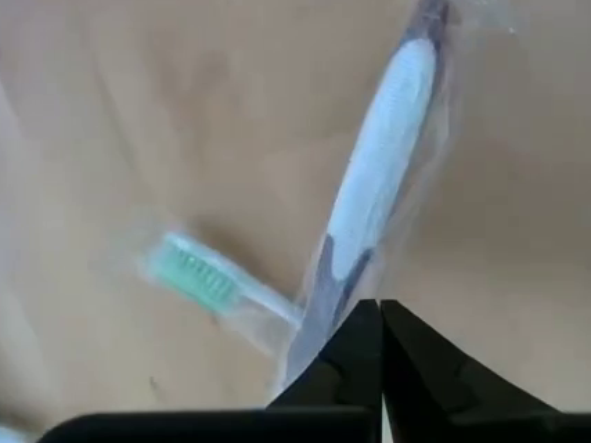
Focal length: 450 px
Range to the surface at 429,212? In this image, the depth of the surface at 429,212 is roughly 11.7 centimetres.
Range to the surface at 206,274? In this image, the depth of the surface at 206,274 is roughly 15.5 centimetres.
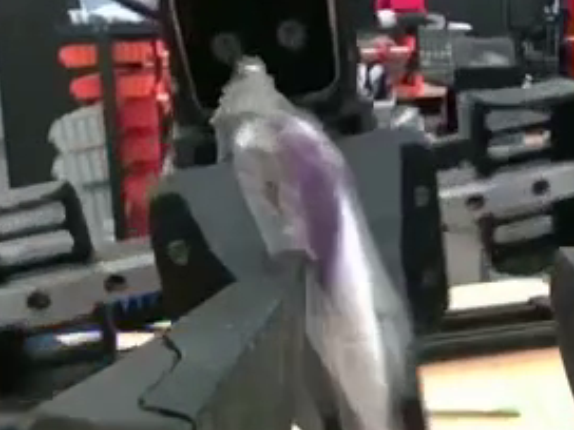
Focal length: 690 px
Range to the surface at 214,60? In this image, the depth of the surface at 214,60 is roughly 19.7 centimetres.
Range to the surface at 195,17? In this image, the depth of the surface at 195,17 is roughly 19.1 centimetres.
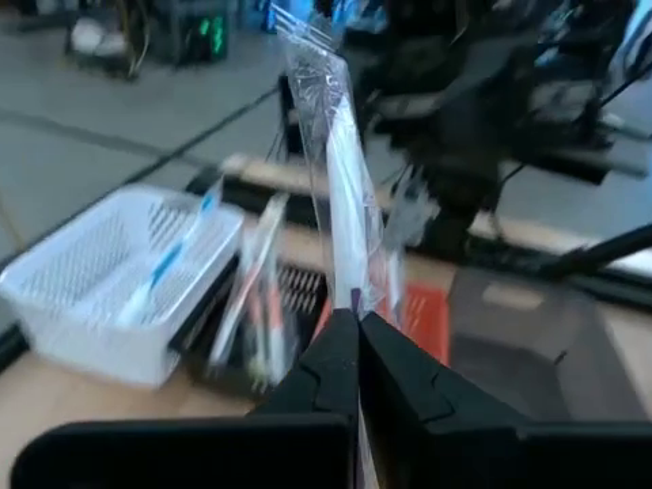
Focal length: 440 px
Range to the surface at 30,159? In this image, the depth of the surface at 30,159 is roughly 253.0 centimetres.
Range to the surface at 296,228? In this image, the depth of the surface at 296,228 is roughly 61.7 centimetres.
